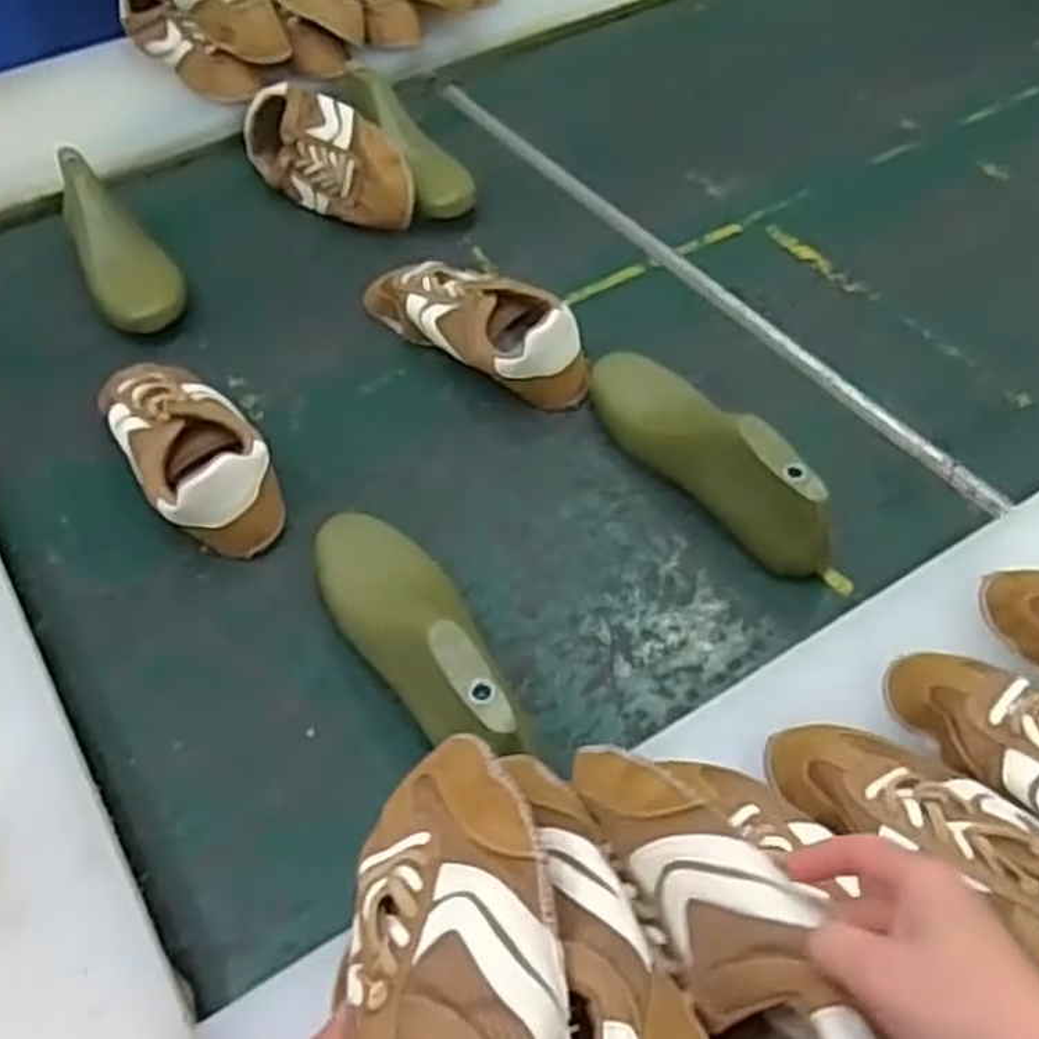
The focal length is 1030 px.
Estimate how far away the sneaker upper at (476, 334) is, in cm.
89.3
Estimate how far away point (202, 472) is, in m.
0.768
